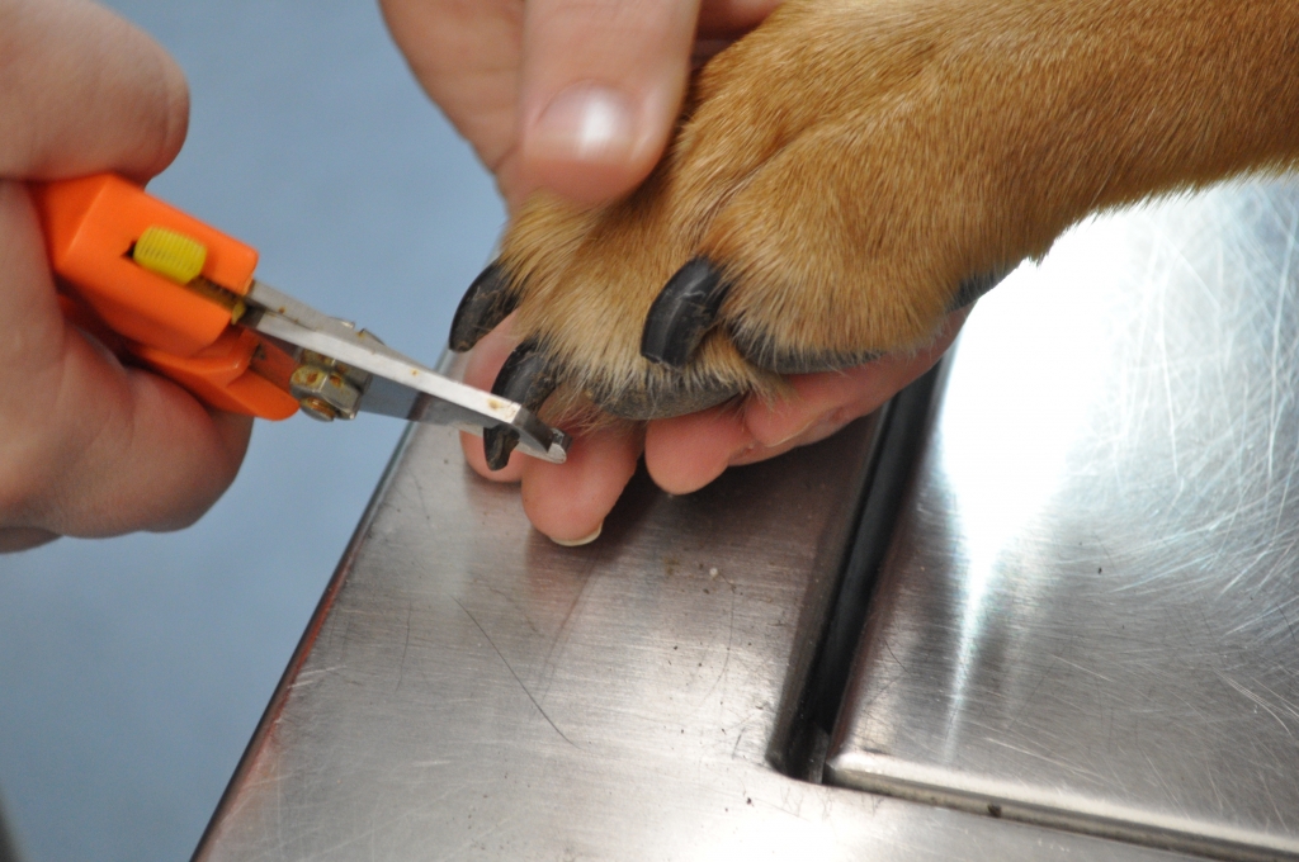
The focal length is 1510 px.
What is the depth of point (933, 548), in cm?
25.5
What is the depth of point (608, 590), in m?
0.252
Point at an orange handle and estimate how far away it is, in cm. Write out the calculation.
Pixel: (156, 299)
Edges: (52, 181), (286, 416)
Span in pixels = √((286 − 52)² + (416 − 181)²) = 332 px
Actual span ≈ 4.7 cm
Distance = focal length × actual span ÷ span in pixels = 1510 × 4.7 ÷ 332 = 21.4 cm
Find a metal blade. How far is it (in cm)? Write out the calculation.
Pixel: (397, 375)
Edges: (245, 301), (566, 455)
Span in pixels = √((566 − 245)² + (455 − 301)²) = 356 px
Actual span ≈ 5.3 cm
Distance = focal length × actual span ÷ span in pixels = 1510 × 5.3 ÷ 356 = 22.5 cm
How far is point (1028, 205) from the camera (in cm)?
22.9
